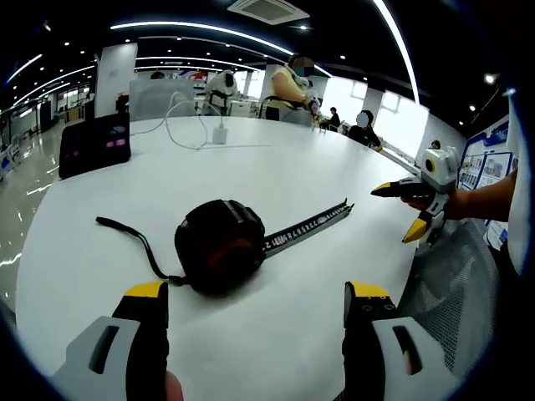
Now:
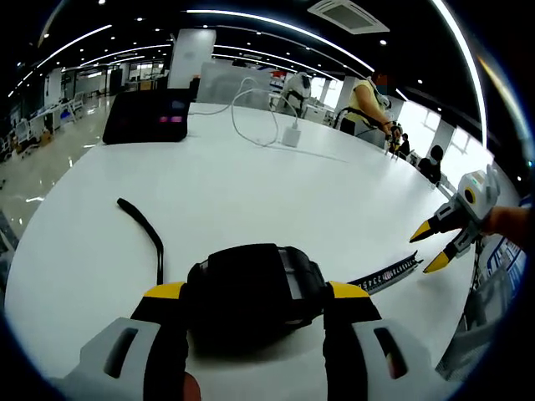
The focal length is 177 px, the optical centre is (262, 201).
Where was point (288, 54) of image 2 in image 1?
[209, 54]
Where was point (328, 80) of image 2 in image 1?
[249, 72]
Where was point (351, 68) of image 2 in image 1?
[272, 56]
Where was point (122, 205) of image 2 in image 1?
[102, 222]
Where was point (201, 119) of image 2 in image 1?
[141, 138]
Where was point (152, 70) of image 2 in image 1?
[78, 96]
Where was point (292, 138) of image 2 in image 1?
[220, 136]
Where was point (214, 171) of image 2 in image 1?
[164, 178]
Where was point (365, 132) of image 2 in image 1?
[288, 115]
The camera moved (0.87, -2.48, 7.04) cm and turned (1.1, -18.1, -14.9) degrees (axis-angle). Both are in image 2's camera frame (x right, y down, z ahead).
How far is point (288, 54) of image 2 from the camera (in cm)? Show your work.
Match in image 1: (209, 54)
Lens distortion: too large to triangulate
Depth by eye ≈ 456.9 cm
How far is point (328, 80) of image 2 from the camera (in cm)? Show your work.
Match in image 1: (249, 72)
Lens distortion: too large to triangulate
Depth by eye ≈ 520.0 cm
